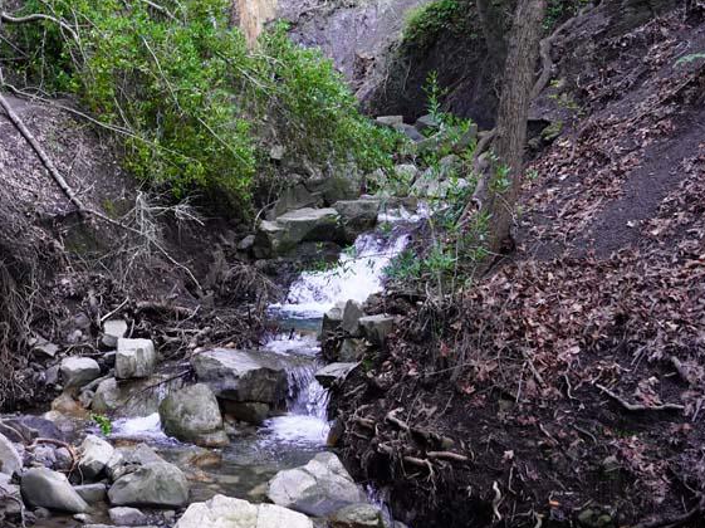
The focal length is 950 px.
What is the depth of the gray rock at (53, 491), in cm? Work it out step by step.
Endpoints: (20, 491), (86, 502)
Physical size ≈ 37.5 cm
Apparent size = sqrt((86 - 20)^2 + (502 - 491)^2) = 67 px
Depth = focal length * physical size / apparent size = 950 * 37.5 / 67 = 531.7 cm
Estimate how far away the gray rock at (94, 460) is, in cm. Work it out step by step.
Endpoints: (107, 440), (82, 476)
Physical size ≈ 27.3 cm
Apparent size = sqrt((107 - 82)^2 + (476 - 440)^2) = 44 px
Depth = focal length * physical size / apparent size = 950 * 27.3 / 44 = 589.4 cm
